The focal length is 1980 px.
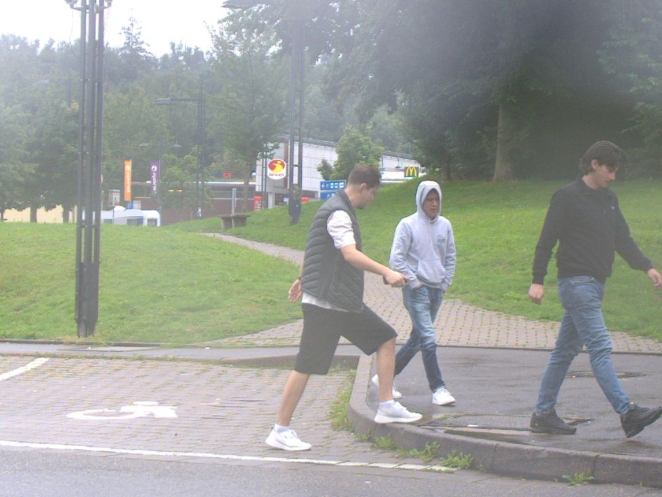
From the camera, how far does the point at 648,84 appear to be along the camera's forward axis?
43429mm

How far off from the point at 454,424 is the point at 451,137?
133 ft

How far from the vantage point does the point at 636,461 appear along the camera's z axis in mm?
11310

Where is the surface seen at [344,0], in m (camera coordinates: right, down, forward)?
(0.33, -5.75, 46.31)

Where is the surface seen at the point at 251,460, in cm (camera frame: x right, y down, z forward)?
(-52, 137, 1291)

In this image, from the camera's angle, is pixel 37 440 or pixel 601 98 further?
pixel 601 98

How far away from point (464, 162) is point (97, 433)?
3994cm

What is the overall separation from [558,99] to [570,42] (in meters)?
1.38

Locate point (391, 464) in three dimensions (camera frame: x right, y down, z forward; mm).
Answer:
(381, 1363, 12644)

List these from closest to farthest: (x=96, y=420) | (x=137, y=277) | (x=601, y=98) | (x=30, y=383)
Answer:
(x=96, y=420) < (x=30, y=383) < (x=137, y=277) < (x=601, y=98)

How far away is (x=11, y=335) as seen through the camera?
928 inches

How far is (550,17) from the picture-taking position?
50.4 meters

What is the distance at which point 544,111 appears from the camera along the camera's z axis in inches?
1821

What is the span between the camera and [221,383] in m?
18.1

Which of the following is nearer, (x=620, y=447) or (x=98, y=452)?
(x=620, y=447)

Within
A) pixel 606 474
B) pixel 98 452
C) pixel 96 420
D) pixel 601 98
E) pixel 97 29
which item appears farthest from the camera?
pixel 601 98

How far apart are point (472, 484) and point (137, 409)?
16.8 ft

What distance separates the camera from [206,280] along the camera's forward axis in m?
26.4

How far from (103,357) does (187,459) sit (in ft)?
24.9

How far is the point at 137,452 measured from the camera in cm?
1340

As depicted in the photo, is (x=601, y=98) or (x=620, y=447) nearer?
(x=620, y=447)

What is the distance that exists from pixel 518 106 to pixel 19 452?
1345 inches

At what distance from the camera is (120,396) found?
17.1m
